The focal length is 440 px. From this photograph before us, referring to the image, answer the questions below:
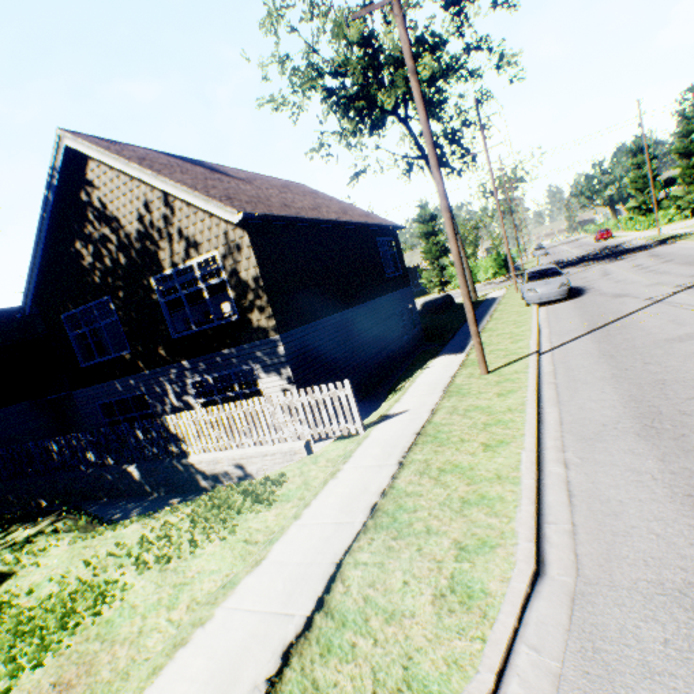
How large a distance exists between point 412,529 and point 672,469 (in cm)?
317

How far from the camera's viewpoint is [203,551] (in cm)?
636

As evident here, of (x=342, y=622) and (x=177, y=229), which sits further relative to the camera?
(x=177, y=229)

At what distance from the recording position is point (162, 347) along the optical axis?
1466cm

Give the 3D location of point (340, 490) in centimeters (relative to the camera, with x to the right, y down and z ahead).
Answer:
(-12, 233, 693)

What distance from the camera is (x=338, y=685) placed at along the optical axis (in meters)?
3.34

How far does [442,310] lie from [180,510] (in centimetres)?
2679

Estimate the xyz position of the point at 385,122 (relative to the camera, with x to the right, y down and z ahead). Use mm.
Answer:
(3210, -19241, 39040)

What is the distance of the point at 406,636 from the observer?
3.65m

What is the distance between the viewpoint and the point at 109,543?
25.4ft

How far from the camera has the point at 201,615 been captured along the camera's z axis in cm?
469

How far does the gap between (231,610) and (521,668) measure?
9.98 ft

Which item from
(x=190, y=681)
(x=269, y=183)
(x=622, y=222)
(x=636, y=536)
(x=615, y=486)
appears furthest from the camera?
(x=622, y=222)

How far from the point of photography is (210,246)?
13022 mm

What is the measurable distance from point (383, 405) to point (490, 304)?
1594 cm

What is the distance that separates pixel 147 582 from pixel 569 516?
18.4 ft

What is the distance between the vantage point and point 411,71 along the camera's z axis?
10.5 meters

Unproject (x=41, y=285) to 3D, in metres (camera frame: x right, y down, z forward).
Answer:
(-11.50, -2.27, 16.33)

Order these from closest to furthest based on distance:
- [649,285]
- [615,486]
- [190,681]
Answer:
1. [190,681]
2. [615,486]
3. [649,285]

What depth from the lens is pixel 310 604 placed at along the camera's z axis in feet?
14.4

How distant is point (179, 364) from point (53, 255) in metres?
6.34

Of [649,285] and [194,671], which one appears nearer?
[194,671]

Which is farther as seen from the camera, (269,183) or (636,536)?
(269,183)
